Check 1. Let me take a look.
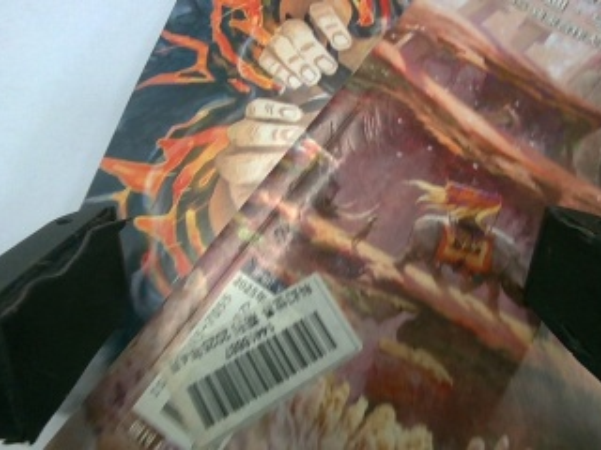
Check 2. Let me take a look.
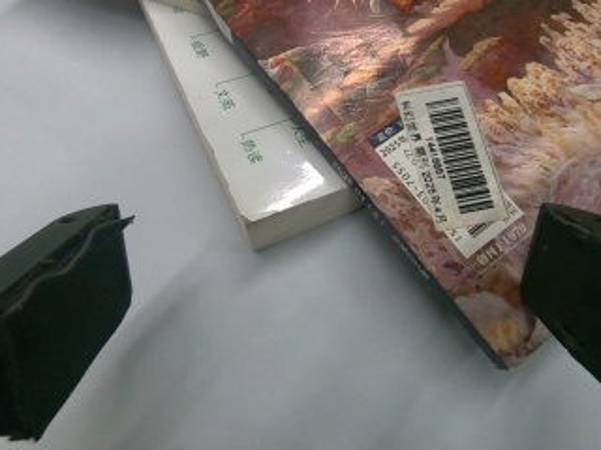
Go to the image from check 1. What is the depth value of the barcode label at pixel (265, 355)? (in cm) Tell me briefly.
Maybe 9.2cm.
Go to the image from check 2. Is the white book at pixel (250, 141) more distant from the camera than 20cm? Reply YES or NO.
NO
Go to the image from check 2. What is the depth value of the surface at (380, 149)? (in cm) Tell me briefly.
About 11.0cm from the camera.
